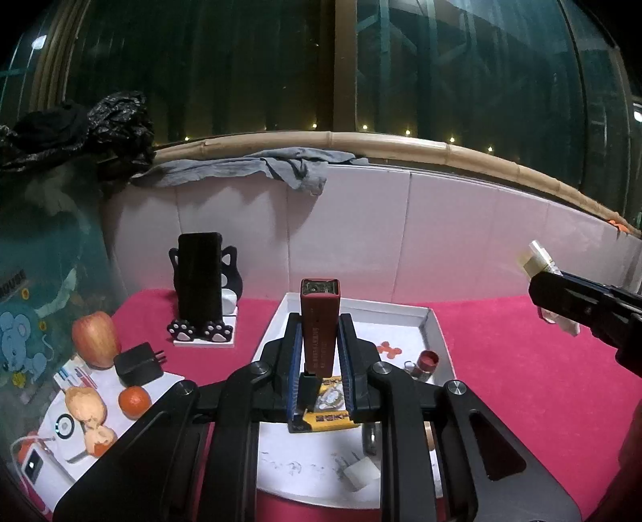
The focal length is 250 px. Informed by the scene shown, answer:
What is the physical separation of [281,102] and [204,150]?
0.689 feet

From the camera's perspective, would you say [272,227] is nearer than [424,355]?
No

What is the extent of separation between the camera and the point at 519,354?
0.305m

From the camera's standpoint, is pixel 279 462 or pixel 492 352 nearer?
pixel 279 462

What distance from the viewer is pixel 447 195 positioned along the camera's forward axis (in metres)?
0.371

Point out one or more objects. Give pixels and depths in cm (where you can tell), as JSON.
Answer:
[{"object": "shallow white tray", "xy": [431, 321], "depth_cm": 36.6}, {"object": "apple", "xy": [96, 339]}, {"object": "black charger", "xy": [138, 363], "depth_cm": 23.9}, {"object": "bottle", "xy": [536, 261]}, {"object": "cat stand", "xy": [200, 281], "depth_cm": 34.2}, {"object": "yellow packet", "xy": [329, 419], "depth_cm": 23.4}]

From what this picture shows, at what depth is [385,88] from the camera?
45.8cm

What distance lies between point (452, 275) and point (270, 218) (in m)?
0.357

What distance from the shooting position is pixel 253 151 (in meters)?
0.357

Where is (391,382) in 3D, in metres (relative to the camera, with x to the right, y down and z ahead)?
(0.024, 0.038, 0.069)

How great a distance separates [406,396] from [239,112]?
58.1 cm

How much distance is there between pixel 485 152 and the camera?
1.691ft

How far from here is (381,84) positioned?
1.494 ft

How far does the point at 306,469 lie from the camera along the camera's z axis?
186 millimetres

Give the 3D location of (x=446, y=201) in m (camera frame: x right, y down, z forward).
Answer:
(0.222, -0.105, 0.375)

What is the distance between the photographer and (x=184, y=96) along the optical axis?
428 mm

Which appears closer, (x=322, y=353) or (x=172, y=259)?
(x=322, y=353)

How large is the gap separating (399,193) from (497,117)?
1.640 ft
